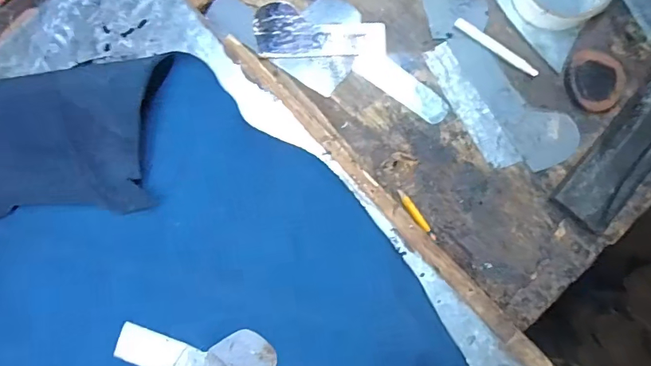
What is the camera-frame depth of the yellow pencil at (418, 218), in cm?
42.2
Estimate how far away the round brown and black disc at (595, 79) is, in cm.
41.8
